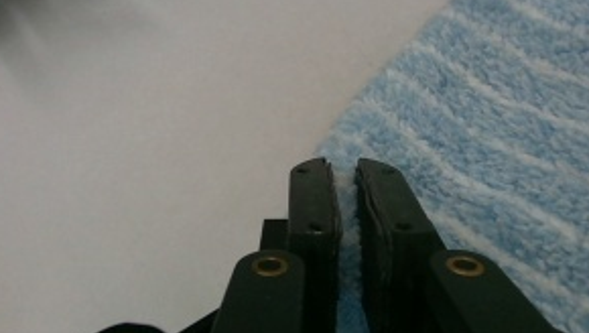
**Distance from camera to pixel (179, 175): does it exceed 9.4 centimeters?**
Yes

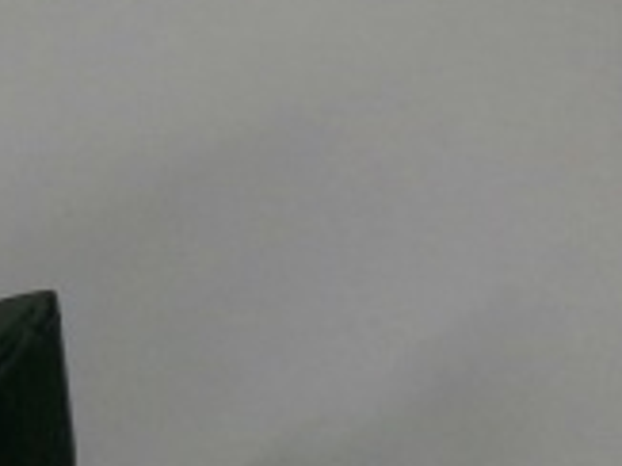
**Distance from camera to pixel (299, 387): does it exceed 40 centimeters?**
No

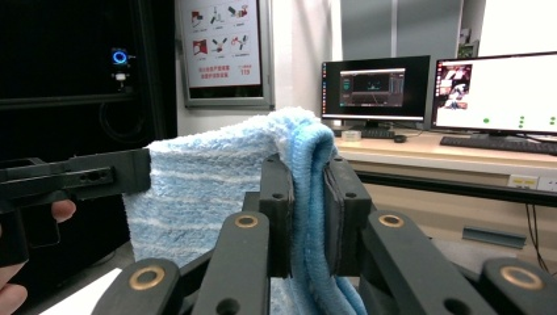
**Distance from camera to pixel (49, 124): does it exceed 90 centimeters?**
Yes

